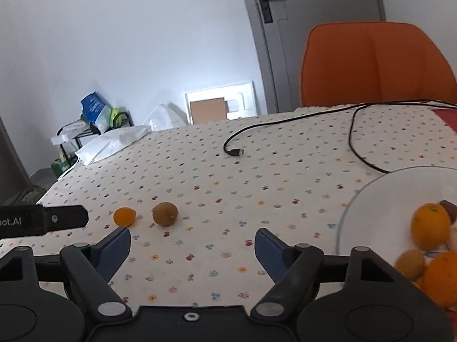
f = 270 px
Query: Which direction, right or left, would a robot push the white plate @ (375, 221) to get it to the dull yellow-brown fruit @ (165, 213)?
Result: Left
Query: Is the dull yellow-brown fruit @ (165, 213) too wide to fit between gripper fingers opened all the way to 5.6cm? Write 1 for yes and 0 for no.
Result: 0
Query: Is the white plate @ (375, 221) positioned nearer to the camera than the dull yellow-brown fruit @ (165, 213), or farther away from it? Answer with closer or farther.
Result: Closer
